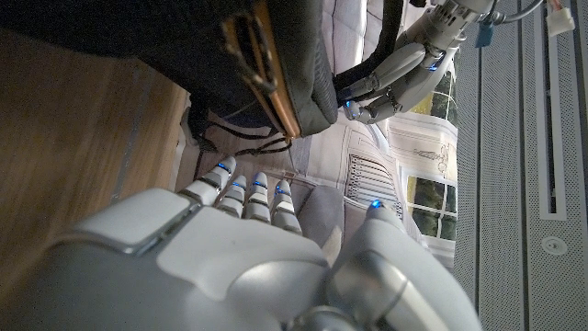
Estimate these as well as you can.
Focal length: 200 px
Input: Which would the camera see as farther away: point column 145, row 98 or point column 505, row 45?
Output: Point column 505, row 45 lies farther out.
Input: What is the direct line distance between point column 434, row 208 and point column 74, row 112?
Output: 83.6 cm or so.
Input: Out of point column 74, row 112 and point column 446, row 186, which is closer in?
Output: Point column 74, row 112, I think.
